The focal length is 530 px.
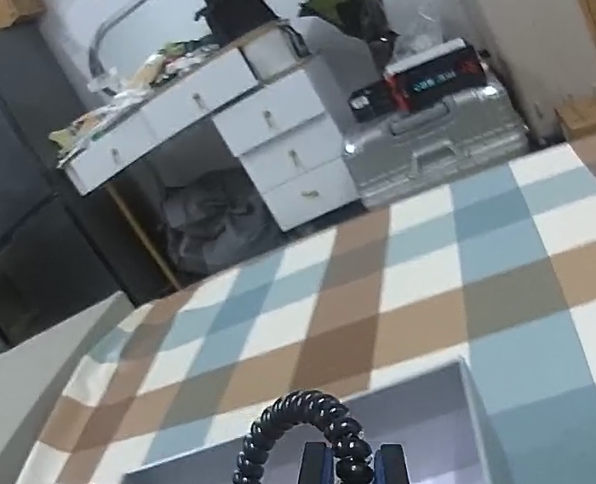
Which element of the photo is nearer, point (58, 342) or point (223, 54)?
point (58, 342)

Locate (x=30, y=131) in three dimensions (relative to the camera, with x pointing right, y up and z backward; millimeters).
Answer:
(-1043, 459, -1833)

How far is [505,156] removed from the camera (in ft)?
4.227

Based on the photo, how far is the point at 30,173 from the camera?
183.0 centimetres

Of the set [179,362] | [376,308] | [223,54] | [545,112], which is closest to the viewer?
[376,308]

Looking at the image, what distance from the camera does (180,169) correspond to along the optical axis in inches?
87.57

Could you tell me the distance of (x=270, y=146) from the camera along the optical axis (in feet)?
5.489

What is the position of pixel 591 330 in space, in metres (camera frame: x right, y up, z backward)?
(0.157, -0.044, -0.248)

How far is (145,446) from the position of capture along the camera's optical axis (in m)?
0.387

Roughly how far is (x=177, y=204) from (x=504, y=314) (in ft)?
5.996

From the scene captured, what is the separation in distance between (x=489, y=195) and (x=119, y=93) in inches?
60.98

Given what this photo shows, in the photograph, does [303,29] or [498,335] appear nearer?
[498,335]

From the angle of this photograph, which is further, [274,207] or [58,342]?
[274,207]

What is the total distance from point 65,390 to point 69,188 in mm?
1583

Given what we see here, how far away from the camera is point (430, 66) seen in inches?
49.23

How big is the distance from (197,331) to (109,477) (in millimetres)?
185

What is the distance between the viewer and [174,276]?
209.7cm

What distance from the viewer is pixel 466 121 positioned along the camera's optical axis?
4.145ft

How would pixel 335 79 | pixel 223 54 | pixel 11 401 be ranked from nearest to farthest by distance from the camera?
1. pixel 11 401
2. pixel 223 54
3. pixel 335 79

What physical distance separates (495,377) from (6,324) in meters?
2.621

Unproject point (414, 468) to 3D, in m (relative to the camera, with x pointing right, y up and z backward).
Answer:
(0.052, -0.102, -0.218)

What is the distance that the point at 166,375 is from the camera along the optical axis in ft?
1.566

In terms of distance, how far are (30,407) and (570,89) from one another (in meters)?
1.501
